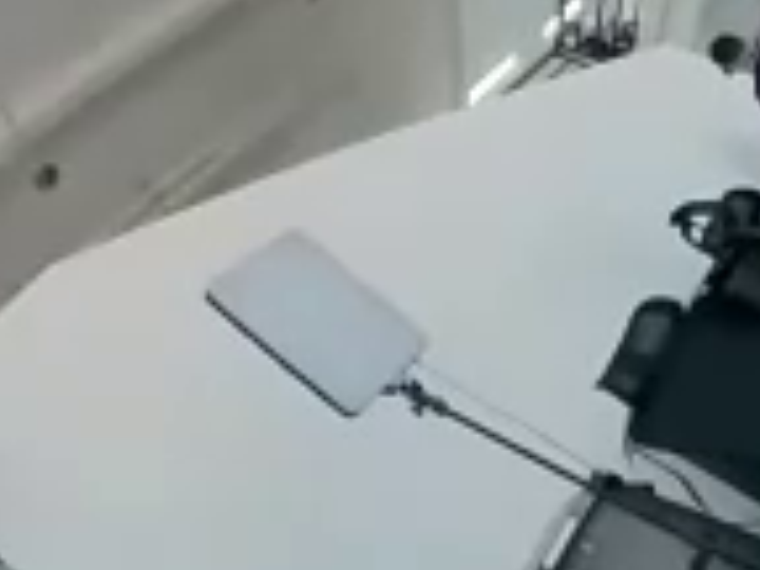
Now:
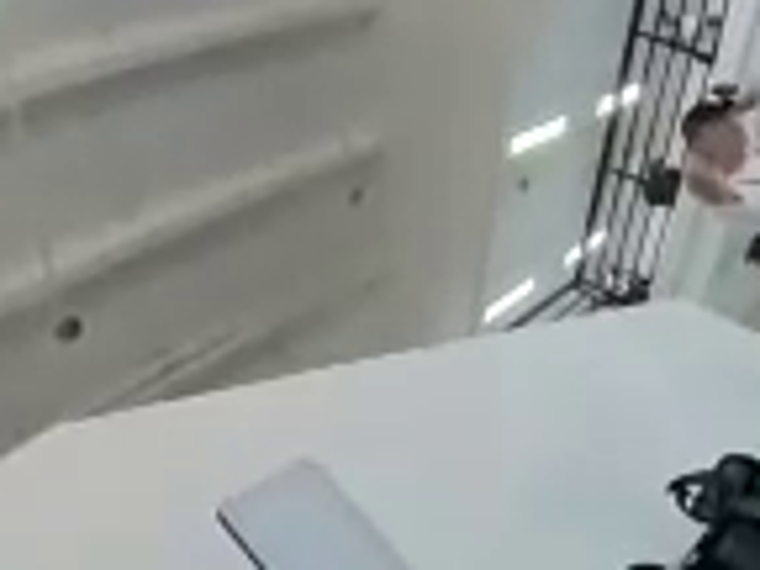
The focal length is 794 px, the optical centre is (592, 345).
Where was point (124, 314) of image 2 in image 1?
[100, 151]
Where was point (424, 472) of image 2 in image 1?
[423, 248]
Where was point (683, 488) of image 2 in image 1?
[687, 218]
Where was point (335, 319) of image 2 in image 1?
[315, 123]
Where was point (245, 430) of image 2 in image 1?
[235, 235]
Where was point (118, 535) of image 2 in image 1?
[126, 359]
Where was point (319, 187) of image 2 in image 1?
out of view
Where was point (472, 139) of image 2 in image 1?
out of view
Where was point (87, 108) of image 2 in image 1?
out of view
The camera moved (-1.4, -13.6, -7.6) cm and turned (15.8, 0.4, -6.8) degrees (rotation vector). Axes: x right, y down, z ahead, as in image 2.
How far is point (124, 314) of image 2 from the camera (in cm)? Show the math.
In image 1: (100, 151)
Lens distortion: too large to triangulate
Depth ≈ 661.9 cm
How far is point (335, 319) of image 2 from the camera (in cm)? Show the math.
In image 1: (315, 123)
Lens distortion: too large to triangulate
Depth ≈ 903.0 cm
